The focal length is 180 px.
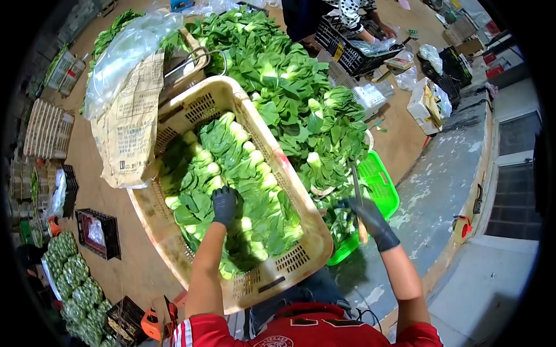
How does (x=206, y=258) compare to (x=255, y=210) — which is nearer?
(x=206, y=258)

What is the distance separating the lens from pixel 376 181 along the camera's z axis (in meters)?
1.189

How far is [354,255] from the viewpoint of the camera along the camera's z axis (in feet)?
3.265

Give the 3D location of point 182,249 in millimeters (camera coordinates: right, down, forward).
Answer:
(-328, 265, 520)

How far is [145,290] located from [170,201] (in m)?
1.453

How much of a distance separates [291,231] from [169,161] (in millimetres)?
554

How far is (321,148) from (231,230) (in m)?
0.499

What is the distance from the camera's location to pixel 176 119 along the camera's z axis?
0.538m

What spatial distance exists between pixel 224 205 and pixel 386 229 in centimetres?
47.4

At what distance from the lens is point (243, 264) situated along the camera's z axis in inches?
24.78

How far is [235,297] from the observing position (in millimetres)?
488

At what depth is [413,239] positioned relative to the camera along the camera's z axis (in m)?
0.706

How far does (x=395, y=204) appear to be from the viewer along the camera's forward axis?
1034mm

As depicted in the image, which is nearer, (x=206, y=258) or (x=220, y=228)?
(x=206, y=258)

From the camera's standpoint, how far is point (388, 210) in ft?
3.653

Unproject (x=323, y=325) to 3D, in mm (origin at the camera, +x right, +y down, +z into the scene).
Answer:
(81, 260, 214)

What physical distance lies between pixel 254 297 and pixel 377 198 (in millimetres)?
1194

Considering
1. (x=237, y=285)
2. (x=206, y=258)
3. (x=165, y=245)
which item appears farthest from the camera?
(x=237, y=285)

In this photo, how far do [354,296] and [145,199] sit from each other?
1.016m

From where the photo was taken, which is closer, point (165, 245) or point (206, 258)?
point (206, 258)

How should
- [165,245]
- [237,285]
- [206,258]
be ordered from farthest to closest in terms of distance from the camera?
[237,285] → [165,245] → [206,258]

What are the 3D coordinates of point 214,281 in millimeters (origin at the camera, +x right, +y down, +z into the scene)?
(-128, 227, 306)

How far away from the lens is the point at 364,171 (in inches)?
49.08
